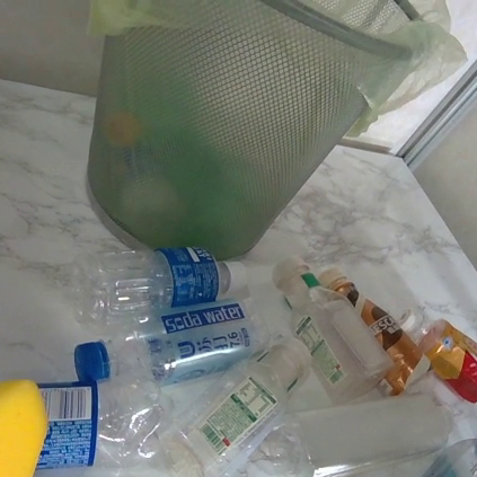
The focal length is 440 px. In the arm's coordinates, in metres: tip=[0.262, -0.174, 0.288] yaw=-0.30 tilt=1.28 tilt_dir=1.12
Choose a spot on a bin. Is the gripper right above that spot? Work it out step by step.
Bin: at (227, 124)
Where the gripper would land: below the picture
Error right in the picture ~ 0.010 m
Error up in the picture ~ 0.250 m
Picture right, in the arm's axes = (cos(yaw), sin(yaw)) = (cos(-0.30), sin(-0.30)) = (0.955, -0.296)
Picture up, in the arm's axes = (-sin(yaw), cos(yaw)) = (0.296, 0.955)
Move = error right * picture right + error up * picture up = 0.010 * (0.955, -0.296) + 0.250 * (0.296, 0.955) = (0.084, 0.236) m
Goal = tip + move = (0.262, -0.174) + (0.084, 0.236) = (0.346, 0.062) m
Length of the move = sqrt(0.084**2 + 0.236**2) = 0.251 m
Lined up (within 0.02 m)? 0.251 >= 0.02, so no
